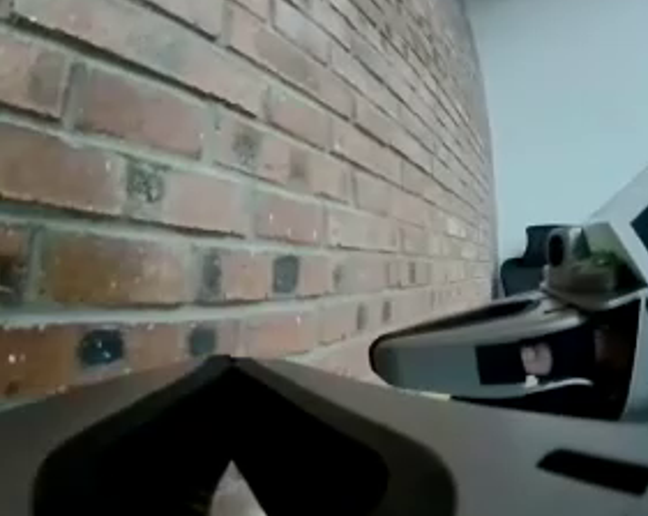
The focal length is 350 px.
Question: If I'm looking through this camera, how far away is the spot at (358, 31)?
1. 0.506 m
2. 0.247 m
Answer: 1

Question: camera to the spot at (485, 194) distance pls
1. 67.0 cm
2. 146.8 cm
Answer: 2

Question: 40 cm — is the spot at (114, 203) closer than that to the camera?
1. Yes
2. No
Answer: 1

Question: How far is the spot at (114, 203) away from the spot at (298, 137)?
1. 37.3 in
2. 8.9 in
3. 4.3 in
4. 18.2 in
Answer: 2

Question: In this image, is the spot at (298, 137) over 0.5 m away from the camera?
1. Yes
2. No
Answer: 2

